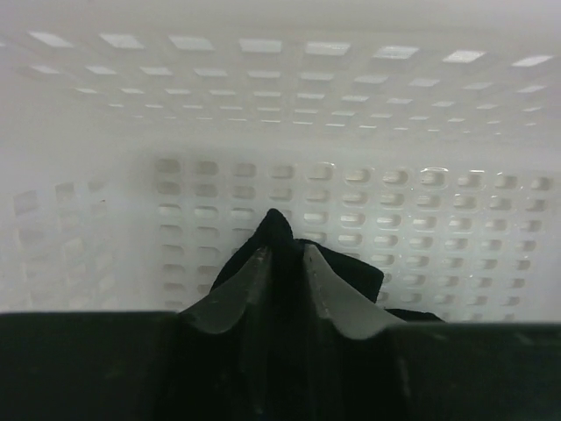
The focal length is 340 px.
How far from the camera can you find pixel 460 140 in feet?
0.454

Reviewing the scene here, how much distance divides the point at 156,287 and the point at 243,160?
7.3 centimetres

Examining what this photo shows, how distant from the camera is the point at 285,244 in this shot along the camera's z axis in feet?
0.483

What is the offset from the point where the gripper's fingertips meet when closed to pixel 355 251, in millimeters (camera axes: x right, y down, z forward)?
(31, -1, 5)

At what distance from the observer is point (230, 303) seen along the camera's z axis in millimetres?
85

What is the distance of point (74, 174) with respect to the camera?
0.143 metres

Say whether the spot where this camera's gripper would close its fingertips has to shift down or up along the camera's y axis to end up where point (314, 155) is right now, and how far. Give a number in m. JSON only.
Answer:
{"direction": "up", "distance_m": 0.042}

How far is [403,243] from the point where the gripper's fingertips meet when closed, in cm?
5.2

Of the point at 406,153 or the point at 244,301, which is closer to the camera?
the point at 244,301

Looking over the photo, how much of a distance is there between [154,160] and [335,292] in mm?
94

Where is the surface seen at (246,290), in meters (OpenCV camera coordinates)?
(-0.011, 0.022, 0.094)

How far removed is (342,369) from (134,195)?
12.4cm

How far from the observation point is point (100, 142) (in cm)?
13.9

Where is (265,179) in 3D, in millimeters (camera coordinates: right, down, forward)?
(-8, -13, 144)

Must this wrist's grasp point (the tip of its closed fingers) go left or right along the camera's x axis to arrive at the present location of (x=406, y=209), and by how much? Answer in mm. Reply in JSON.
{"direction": "right", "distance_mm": 52}

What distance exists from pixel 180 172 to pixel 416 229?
0.345ft

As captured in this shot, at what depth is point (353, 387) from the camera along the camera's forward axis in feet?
0.159

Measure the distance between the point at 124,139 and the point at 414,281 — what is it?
142 millimetres

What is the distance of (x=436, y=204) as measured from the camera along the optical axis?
0.147m

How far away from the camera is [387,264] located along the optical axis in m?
0.156

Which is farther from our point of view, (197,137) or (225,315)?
(197,137)

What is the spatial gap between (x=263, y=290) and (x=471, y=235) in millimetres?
105

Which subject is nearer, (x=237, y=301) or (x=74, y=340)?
(x=74, y=340)

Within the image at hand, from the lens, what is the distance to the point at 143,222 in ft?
0.490

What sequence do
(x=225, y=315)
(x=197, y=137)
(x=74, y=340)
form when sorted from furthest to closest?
(x=197, y=137)
(x=225, y=315)
(x=74, y=340)

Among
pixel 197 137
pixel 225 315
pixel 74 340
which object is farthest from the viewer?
pixel 197 137

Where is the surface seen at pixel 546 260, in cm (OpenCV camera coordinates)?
(11.8, 2.3, 15.3)
